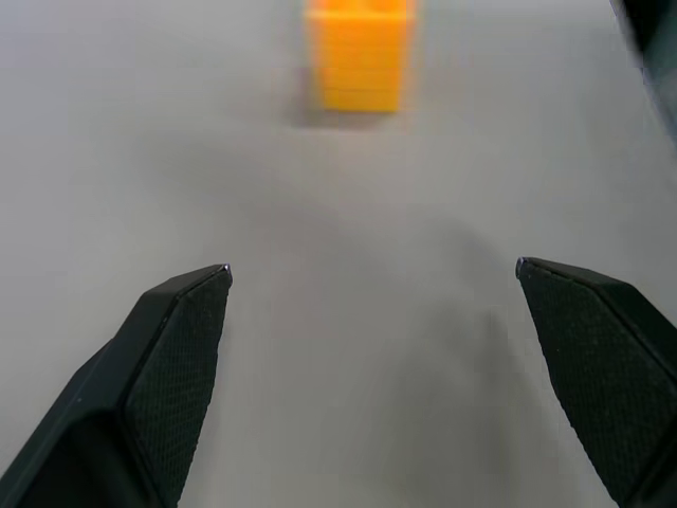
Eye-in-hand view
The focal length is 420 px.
> How far away from the viewer does the surface at (354, 139) sit in cm?
15.1 cm
> Depth of the yellow cube @ (360, 53) from the viewer in cm?
13.6 cm
> distance the surface at (585, 343) and the yellow cube @ (360, 53)
(in cm)
10.9 cm
> Length of the straight line joining the surface at (354, 139) and the surface at (420, 238) in cm?
4.8 cm
> If I'm looking through this camera, how far away is the surface at (420, 238) in cm?
12.8 cm
> Estimate the camera's range to the surface at (585, 343). (in cm)
7.4 cm
> how far is the surface at (437, 259) from the surface at (377, 357) in real life
(in cm)
3.4 cm
